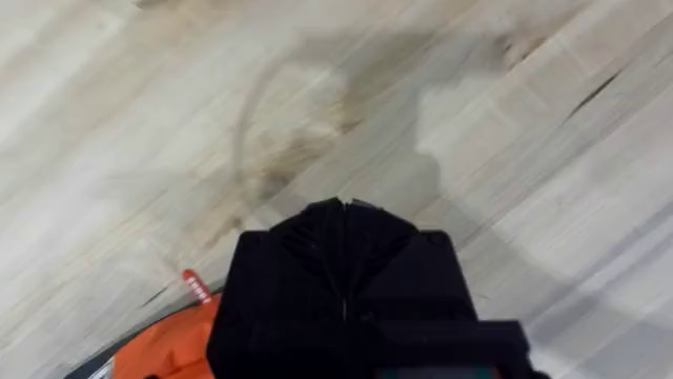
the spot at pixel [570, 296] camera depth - 329 mm
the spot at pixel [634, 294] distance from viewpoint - 328 mm
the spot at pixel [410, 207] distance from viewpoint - 324 mm
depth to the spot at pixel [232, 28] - 309 mm
